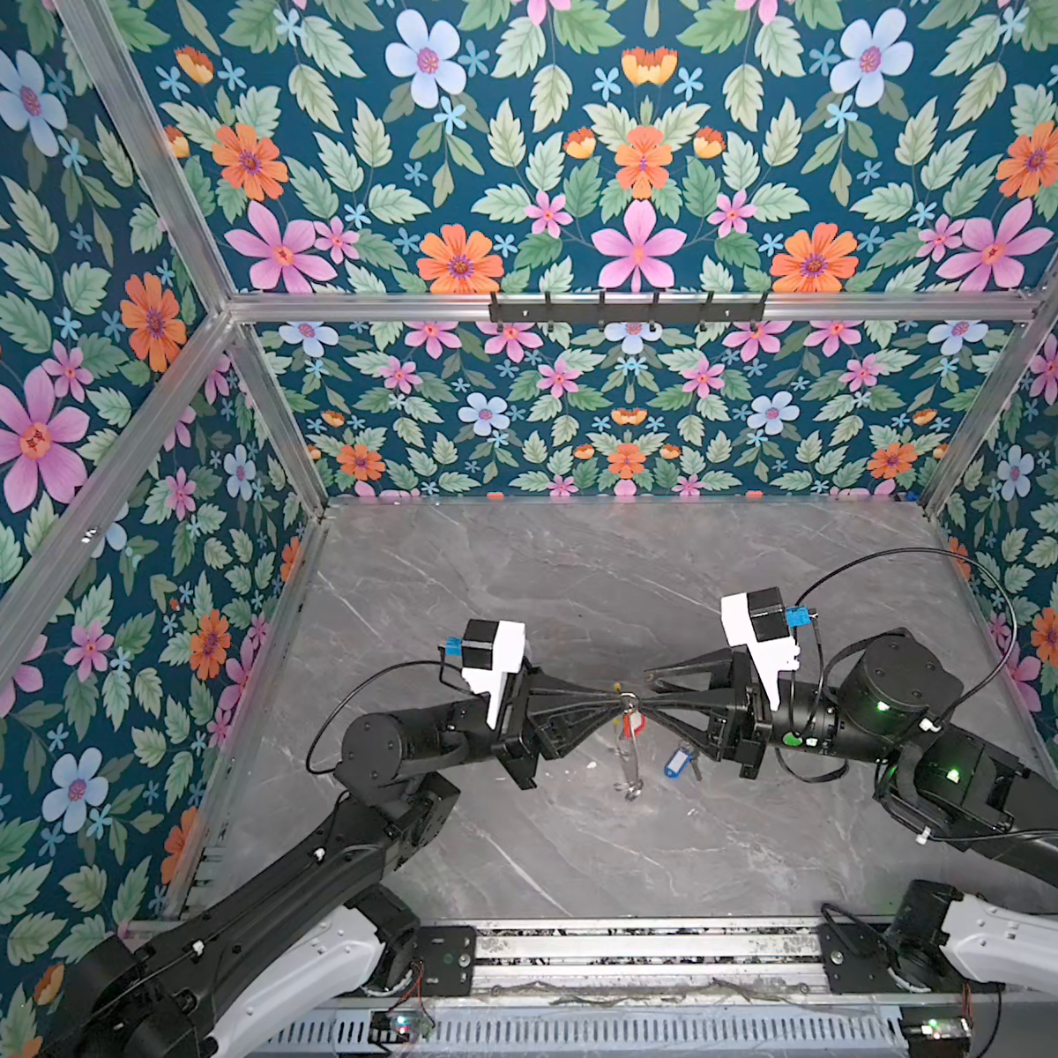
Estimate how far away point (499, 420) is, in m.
1.13
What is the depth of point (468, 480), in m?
1.23
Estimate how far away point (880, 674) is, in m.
0.46
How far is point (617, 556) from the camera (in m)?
1.15
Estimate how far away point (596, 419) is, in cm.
113.3
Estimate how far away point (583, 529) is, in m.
1.19
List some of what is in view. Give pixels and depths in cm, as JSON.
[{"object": "black hook rail", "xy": [656, 313], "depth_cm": 94.1}]
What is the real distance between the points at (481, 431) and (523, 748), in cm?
75.7
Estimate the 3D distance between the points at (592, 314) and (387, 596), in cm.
56.8
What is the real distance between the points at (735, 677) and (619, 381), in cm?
67.7
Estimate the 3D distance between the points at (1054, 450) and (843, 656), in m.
0.69
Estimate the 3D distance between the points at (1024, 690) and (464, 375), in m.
1.03
